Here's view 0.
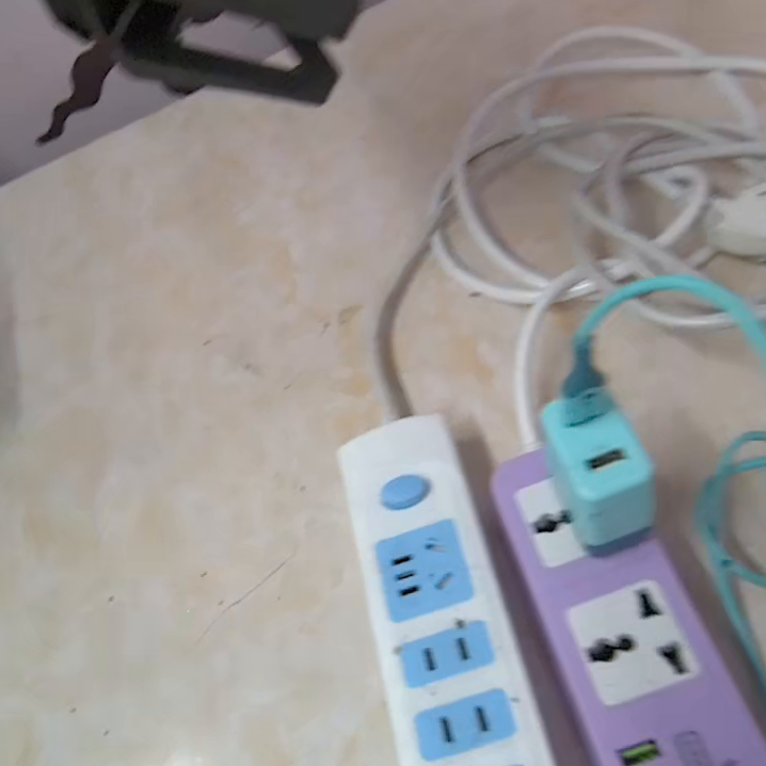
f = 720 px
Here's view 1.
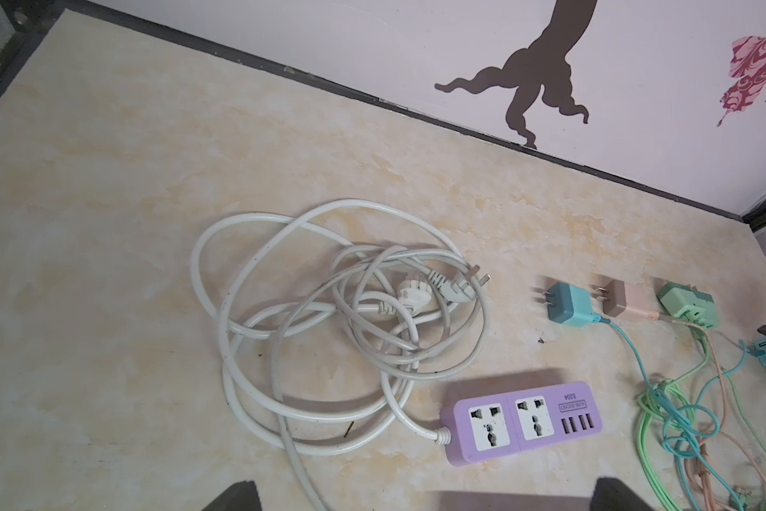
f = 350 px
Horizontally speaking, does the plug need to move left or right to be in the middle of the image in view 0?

left

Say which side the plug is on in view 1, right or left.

right

